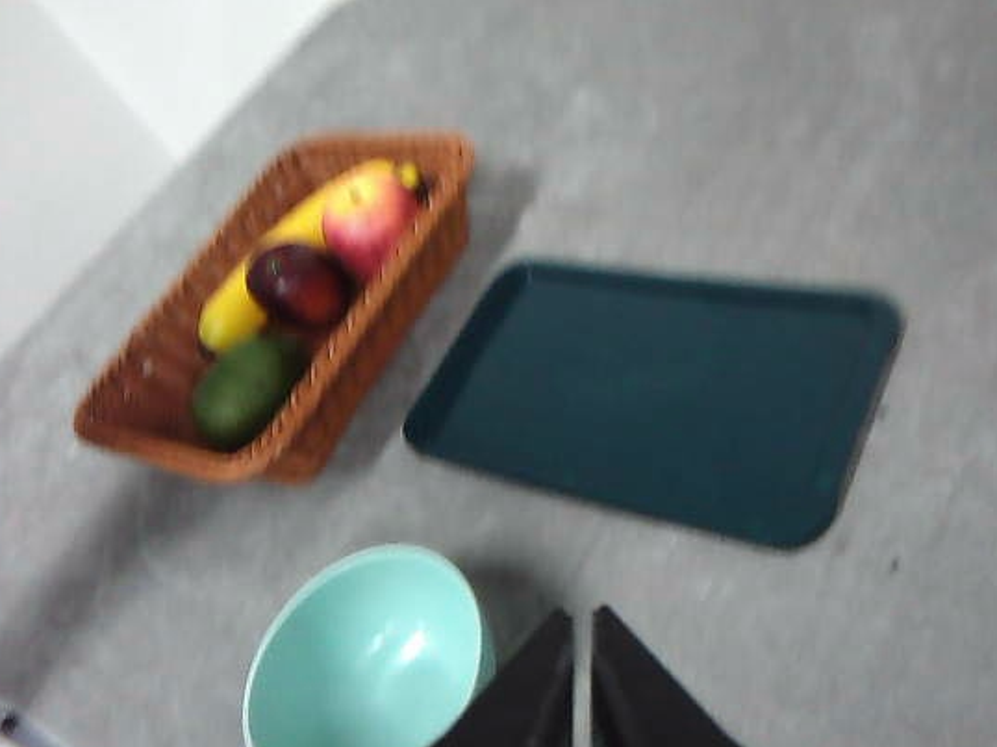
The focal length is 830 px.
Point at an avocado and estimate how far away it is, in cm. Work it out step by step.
Position in the image: (251, 386)
Endpoints: (202, 435), (282, 347)
Span in the image = sqrt((282 - 202)^2 + (435 - 347)^2) = 119 px
True span ≈ 7.2 cm
Distance = focal length * true span / span in the image = 830 * 7.2 / 119 = 50.2 cm
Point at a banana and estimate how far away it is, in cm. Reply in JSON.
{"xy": [232, 316], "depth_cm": 57.6}
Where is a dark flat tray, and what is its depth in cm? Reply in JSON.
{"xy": [666, 390], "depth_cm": 47.2}
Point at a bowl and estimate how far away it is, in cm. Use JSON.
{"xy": [364, 677], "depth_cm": 42.3}
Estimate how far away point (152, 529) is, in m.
0.557
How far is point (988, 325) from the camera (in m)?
0.427
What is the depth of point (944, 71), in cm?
54.0
